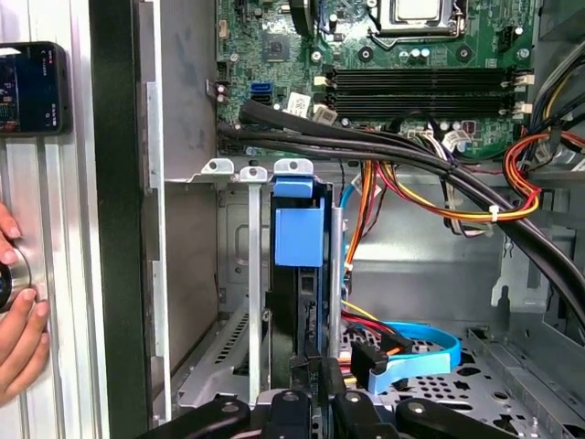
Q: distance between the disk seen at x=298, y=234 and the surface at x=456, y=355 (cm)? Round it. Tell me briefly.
9 centimeters or so.
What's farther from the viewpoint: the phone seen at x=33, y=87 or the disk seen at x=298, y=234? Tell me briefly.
The farther one is the phone.
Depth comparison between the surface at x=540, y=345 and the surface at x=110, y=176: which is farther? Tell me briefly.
Farther: the surface at x=540, y=345
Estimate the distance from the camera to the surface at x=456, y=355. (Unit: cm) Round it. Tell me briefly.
Roughly 16 centimeters.
